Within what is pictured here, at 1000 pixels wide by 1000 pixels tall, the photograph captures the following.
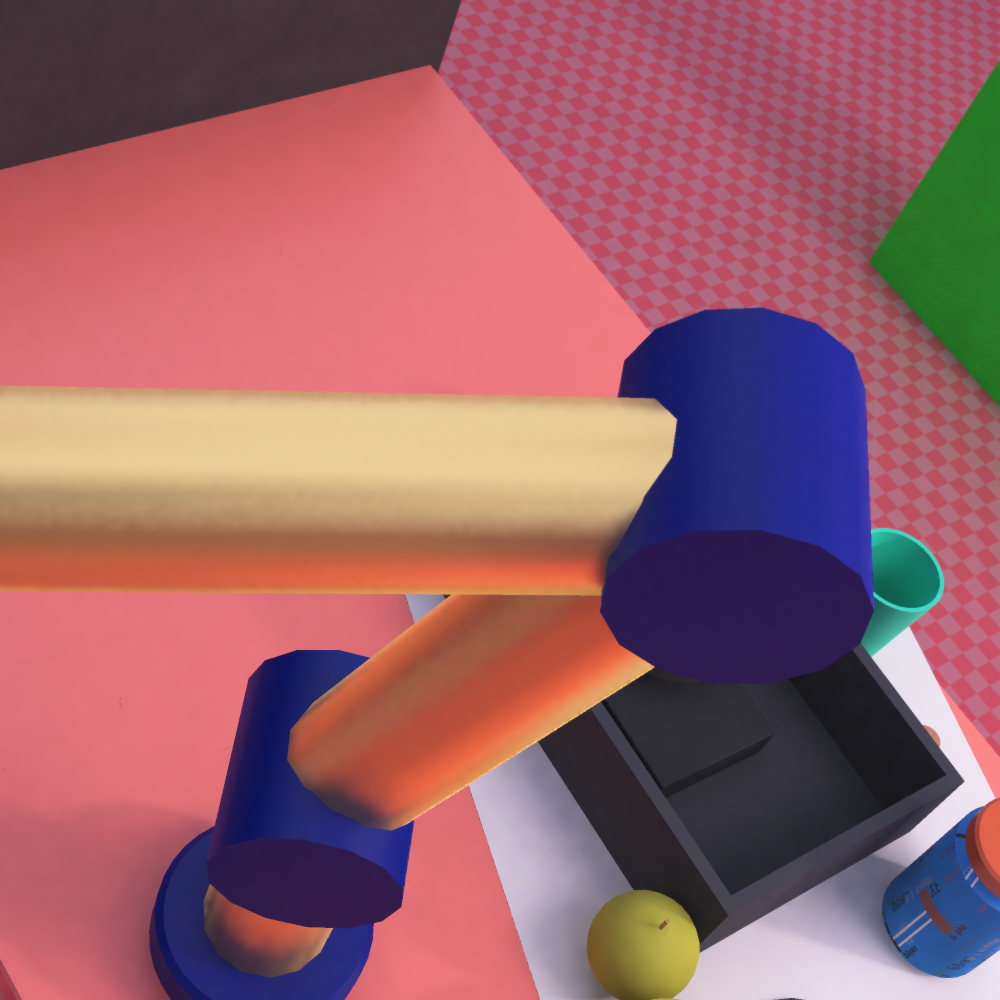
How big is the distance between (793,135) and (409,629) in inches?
84.16

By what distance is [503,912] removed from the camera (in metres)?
1.012

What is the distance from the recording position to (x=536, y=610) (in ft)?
2.107

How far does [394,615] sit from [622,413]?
0.550 m

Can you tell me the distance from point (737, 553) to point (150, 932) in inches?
20.33

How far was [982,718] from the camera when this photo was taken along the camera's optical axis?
6.974 feet

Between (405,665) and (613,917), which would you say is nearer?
(405,665)

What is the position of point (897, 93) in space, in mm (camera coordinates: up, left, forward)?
(680, -665, 2855)

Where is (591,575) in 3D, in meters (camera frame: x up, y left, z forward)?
(-0.026, -0.031, 0.582)

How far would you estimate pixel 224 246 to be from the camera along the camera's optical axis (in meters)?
1.259

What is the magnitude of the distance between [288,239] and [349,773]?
0.631 metres

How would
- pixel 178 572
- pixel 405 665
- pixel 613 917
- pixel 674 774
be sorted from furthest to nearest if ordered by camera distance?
pixel 674 774 → pixel 613 917 → pixel 405 665 → pixel 178 572

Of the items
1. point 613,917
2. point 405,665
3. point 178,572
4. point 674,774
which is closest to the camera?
point 178,572

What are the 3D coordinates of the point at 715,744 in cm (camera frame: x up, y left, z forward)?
(-15.5, -13.7, 108.5)

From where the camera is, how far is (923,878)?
3.392 ft

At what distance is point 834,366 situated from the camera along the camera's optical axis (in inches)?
23.77

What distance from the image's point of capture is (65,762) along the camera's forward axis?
3.248 ft

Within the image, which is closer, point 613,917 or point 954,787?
point 613,917

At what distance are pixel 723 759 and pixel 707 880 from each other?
122mm

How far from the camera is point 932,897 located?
1024mm

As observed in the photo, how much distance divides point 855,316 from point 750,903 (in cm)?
164.5

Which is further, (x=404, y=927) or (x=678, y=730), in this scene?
(x=678, y=730)

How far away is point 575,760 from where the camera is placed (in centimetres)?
105.5
